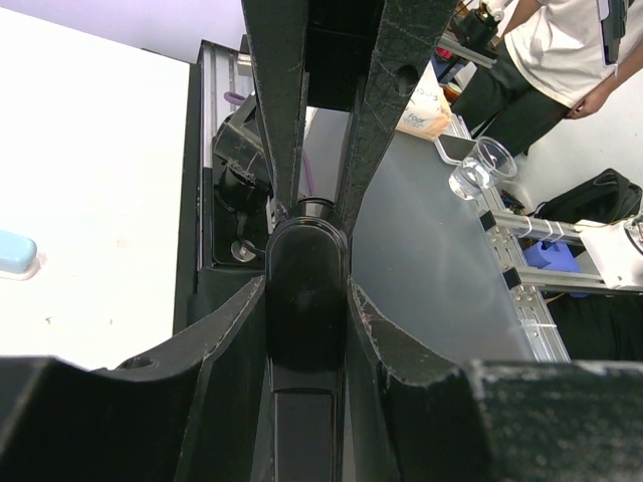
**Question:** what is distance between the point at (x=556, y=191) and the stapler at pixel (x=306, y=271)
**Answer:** 249.7 cm.

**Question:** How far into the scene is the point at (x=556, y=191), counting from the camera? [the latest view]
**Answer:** 221.1 cm.

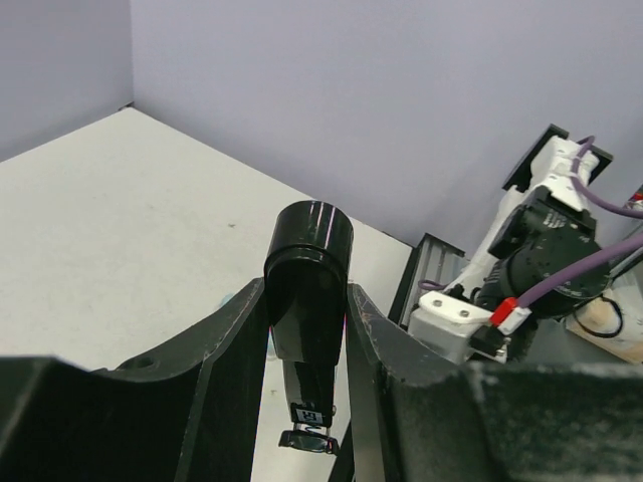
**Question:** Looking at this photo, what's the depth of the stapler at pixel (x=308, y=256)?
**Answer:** 12.5 cm.

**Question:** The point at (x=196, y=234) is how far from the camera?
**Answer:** 67.4 cm.

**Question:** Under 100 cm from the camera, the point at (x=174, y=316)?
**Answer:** Yes.

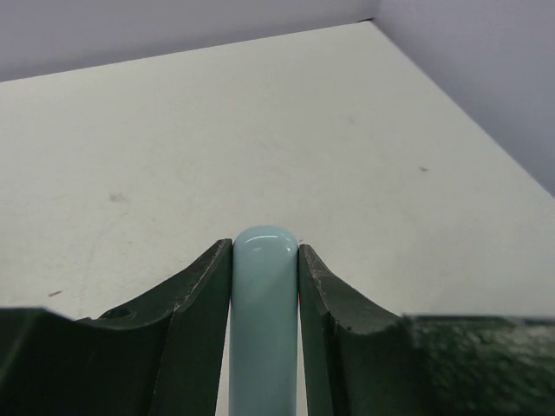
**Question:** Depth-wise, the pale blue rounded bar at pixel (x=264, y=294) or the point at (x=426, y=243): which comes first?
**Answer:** The pale blue rounded bar at pixel (x=264, y=294).

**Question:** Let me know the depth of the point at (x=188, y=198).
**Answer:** 44.1 cm.

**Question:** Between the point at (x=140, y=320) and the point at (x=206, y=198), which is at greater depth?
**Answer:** The point at (x=206, y=198).

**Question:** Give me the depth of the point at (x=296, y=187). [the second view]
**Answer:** 88.9 cm.

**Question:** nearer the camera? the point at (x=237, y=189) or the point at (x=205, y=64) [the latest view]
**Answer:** The point at (x=237, y=189).

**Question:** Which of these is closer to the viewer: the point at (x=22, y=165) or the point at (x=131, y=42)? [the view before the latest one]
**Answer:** The point at (x=22, y=165).

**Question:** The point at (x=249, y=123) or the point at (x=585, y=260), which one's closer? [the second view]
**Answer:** The point at (x=585, y=260).

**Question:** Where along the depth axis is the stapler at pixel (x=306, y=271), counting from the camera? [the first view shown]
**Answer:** 12.8 cm.

